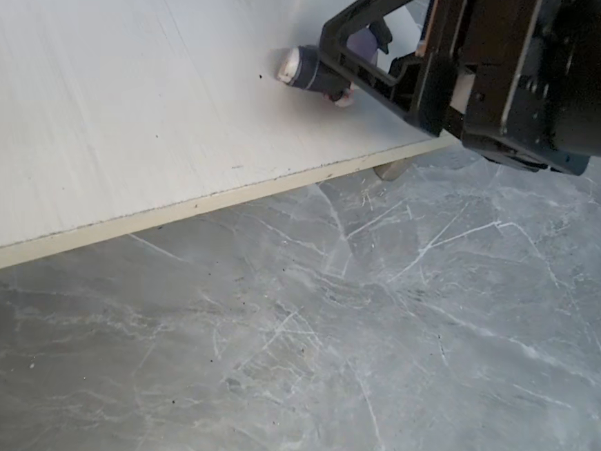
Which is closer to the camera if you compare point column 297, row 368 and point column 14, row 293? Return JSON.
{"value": "point column 14, row 293"}
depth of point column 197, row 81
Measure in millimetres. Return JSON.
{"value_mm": 231}
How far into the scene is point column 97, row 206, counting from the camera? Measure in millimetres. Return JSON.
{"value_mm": 179}
